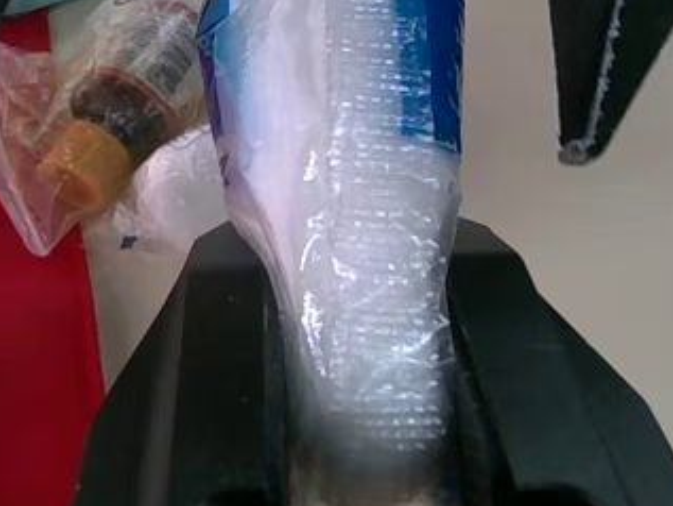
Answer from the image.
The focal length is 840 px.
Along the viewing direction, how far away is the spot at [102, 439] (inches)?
2.5 in
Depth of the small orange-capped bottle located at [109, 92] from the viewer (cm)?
20.6 cm
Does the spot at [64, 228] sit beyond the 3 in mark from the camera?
yes
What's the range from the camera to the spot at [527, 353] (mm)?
68 mm
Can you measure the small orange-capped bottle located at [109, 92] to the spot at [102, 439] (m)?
0.157 m
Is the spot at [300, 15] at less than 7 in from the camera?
yes
